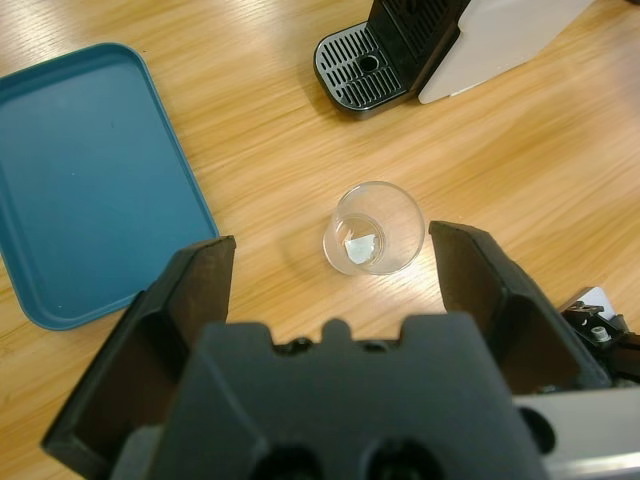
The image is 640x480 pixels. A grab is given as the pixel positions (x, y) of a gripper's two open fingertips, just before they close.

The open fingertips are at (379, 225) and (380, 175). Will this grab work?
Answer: Yes

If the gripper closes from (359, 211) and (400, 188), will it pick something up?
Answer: No

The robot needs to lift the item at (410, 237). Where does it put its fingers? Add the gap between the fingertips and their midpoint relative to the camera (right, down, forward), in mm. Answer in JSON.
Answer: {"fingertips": [[378, 225], [398, 182]], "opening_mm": 46, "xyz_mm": [57, -51, 272]}

